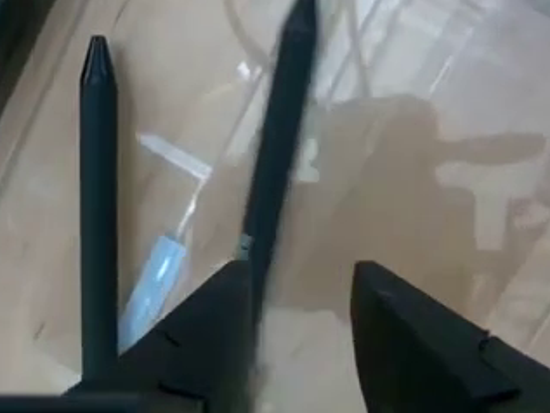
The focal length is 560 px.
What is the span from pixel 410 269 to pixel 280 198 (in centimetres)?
3.8

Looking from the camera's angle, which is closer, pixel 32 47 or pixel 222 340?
pixel 222 340

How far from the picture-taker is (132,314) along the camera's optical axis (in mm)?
157

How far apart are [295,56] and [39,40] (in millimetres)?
72

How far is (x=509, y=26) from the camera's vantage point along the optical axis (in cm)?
13.8

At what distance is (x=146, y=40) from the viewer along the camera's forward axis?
0.150m

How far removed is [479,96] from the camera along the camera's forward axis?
0.141 m

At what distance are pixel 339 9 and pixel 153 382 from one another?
0.112m

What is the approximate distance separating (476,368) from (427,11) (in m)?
0.102

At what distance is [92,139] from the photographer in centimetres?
14.8

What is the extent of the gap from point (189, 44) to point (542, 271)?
0.107m

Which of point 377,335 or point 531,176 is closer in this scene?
point 377,335

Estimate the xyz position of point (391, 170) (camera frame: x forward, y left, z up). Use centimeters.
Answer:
(14.5, -3.0, 0.9)

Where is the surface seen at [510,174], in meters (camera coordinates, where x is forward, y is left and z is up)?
(0.141, -0.058, 0.008)

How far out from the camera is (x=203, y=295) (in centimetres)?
8.7

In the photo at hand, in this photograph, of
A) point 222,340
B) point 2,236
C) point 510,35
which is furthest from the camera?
point 2,236

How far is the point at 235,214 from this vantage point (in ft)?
0.498

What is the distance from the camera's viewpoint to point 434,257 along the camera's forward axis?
0.146m

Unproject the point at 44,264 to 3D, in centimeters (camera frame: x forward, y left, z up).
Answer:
(16.0, 6.7, -1.7)

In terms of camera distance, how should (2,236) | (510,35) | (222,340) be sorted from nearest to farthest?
1. (222,340)
2. (510,35)
3. (2,236)

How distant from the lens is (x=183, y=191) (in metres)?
0.153

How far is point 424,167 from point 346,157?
2.0cm
